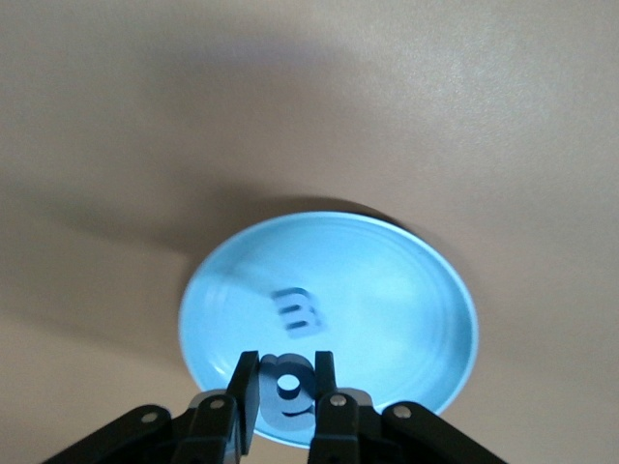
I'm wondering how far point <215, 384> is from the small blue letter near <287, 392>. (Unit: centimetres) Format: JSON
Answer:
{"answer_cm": 15.2}
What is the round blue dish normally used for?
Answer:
Holding or serving food
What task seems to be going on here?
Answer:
A small blue character-shaped piece is being moved into or out of a blue plate.
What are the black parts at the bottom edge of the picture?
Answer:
They are the two fingers of a gripper.
